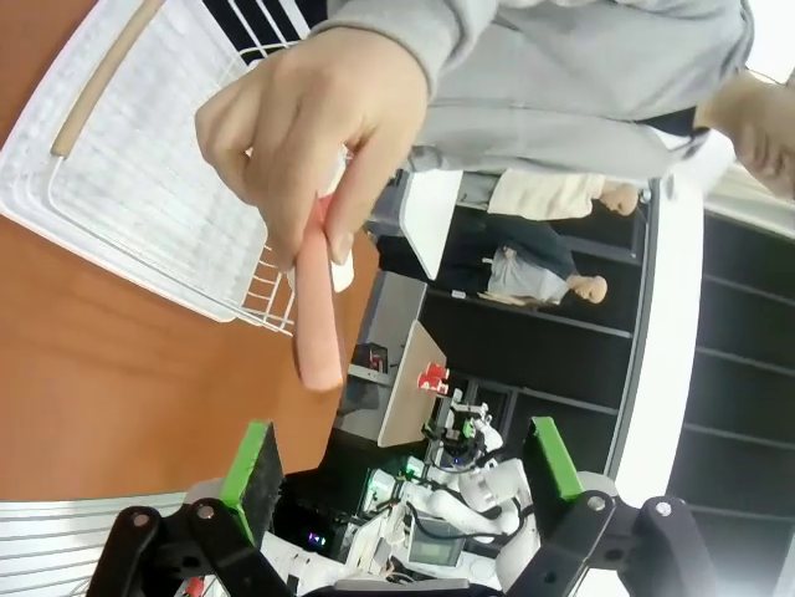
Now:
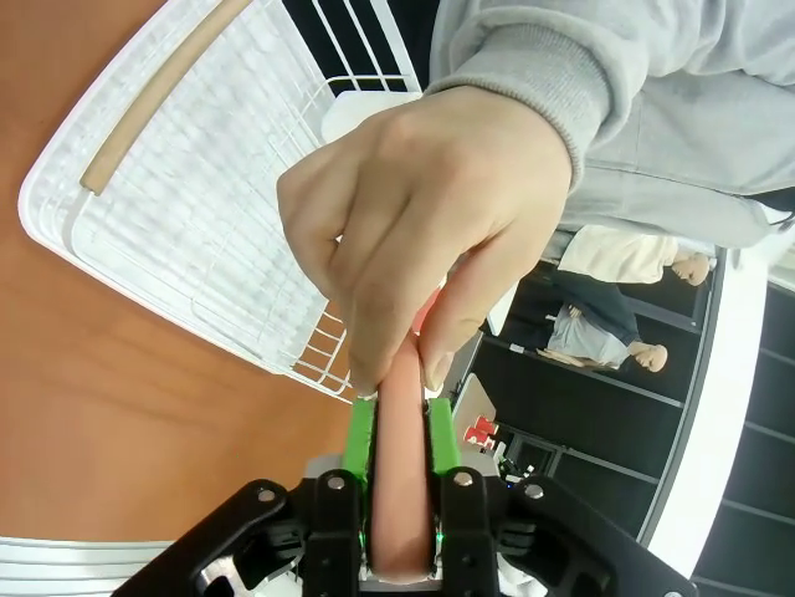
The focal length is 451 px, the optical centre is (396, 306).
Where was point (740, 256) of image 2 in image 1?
[674, 186]
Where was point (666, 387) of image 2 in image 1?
[611, 318]
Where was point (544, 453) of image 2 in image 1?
[500, 395]
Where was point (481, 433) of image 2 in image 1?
[433, 378]
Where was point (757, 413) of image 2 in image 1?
[707, 338]
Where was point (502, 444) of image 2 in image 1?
[458, 391]
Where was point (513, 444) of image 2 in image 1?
[469, 391]
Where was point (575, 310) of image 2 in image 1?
[510, 250]
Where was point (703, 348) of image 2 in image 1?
[646, 278]
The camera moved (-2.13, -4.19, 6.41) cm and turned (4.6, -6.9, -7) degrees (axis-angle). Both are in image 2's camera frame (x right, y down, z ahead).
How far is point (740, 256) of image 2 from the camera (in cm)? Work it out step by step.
Match in image 1: (674, 186)
Lens distortion: too large to triangulate
Estimated depth ≈ 414.1 cm
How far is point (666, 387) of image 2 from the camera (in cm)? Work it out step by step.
Match in image 1: (611, 318)
Lens distortion: too large to triangulate
Estimated depth ≈ 413.5 cm
